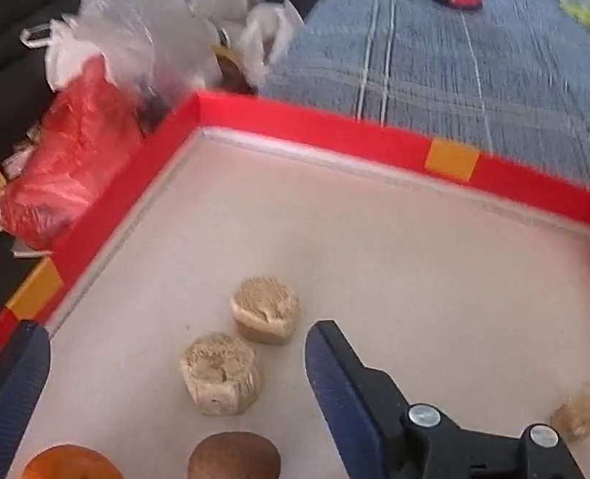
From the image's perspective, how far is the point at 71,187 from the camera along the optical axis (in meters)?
0.50

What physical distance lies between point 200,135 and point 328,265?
0.10 m

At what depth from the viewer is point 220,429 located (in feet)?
0.44

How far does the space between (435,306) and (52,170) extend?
1.631 feet

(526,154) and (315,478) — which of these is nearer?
(315,478)

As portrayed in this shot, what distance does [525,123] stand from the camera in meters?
0.27

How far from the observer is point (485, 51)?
1.068ft

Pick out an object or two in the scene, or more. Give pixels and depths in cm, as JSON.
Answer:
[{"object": "red tray", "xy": [334, 134], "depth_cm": 21.6}]

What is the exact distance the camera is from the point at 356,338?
0.16 m

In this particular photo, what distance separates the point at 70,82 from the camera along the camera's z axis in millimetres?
547

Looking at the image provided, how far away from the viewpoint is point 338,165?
22.2 cm

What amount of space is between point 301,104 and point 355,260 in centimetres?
12.1

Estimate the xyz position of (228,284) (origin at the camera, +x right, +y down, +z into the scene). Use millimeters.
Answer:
(-26, 18, 173)

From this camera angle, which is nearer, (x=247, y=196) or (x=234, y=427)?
(x=234, y=427)

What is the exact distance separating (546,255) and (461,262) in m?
0.05

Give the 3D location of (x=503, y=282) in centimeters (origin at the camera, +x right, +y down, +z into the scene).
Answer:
(9.3, 2.0, 18.2)

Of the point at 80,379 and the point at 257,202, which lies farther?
the point at 257,202

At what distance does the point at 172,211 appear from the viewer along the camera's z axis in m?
0.20
